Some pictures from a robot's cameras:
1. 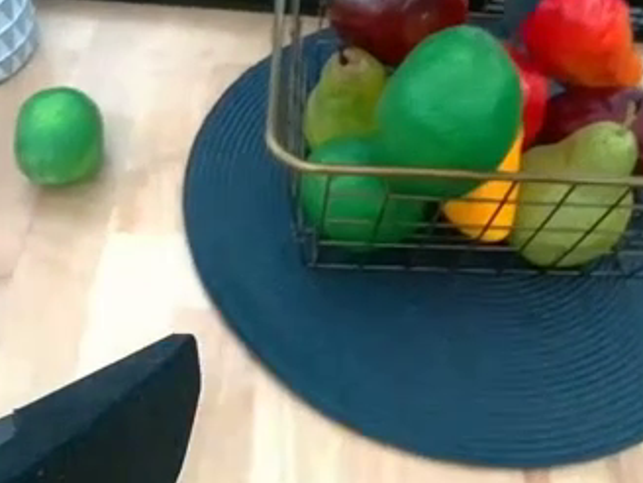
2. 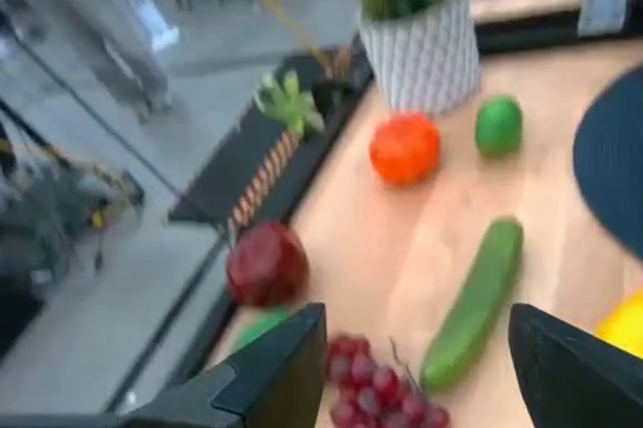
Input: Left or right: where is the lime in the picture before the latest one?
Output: left
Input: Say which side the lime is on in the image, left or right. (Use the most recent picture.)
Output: right
